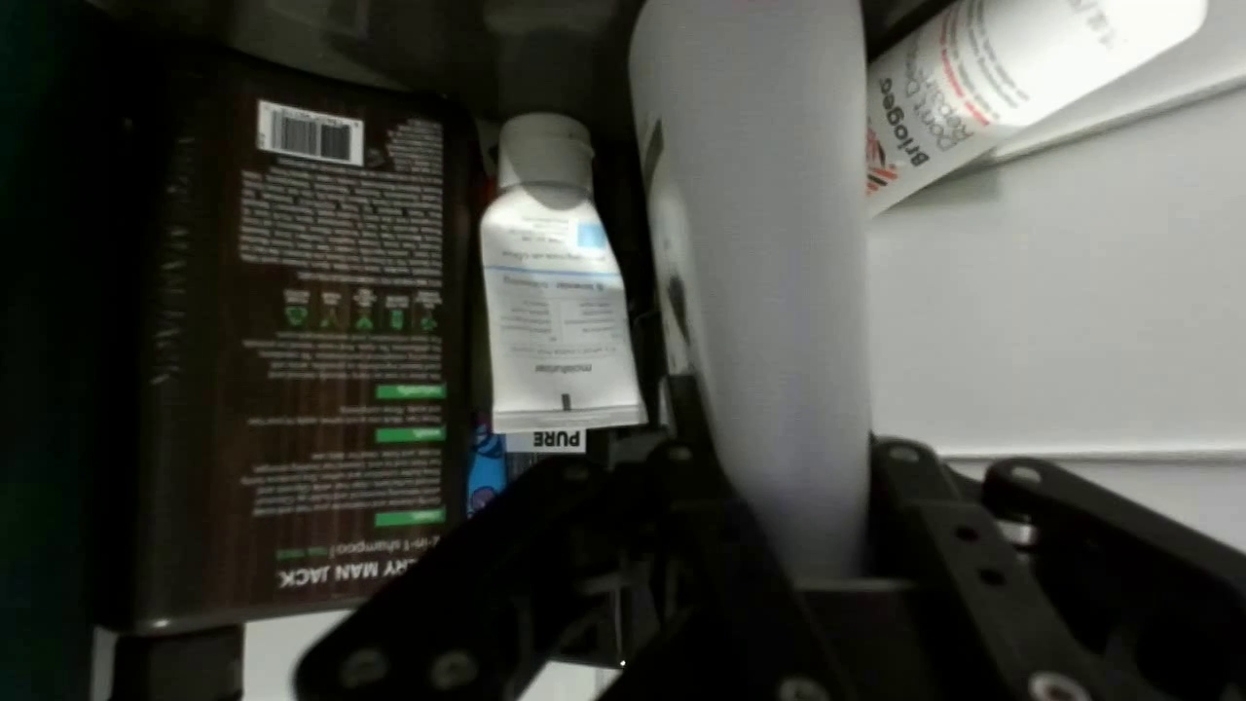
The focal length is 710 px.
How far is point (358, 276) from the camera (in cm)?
18.3
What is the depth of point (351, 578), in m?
0.173
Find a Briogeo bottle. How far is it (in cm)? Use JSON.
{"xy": [974, 97], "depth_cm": 15.2}
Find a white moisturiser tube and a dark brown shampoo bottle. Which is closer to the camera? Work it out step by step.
White moisturiser tube: pixel (560, 311), depth ≈ 20.9 cm
Dark brown shampoo bottle: pixel (302, 370), depth ≈ 17.3 cm
Depths: 17.3 < 20.9
Answer: dark brown shampoo bottle
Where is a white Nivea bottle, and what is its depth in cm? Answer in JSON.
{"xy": [768, 244], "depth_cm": 12.1}
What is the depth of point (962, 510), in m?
0.104
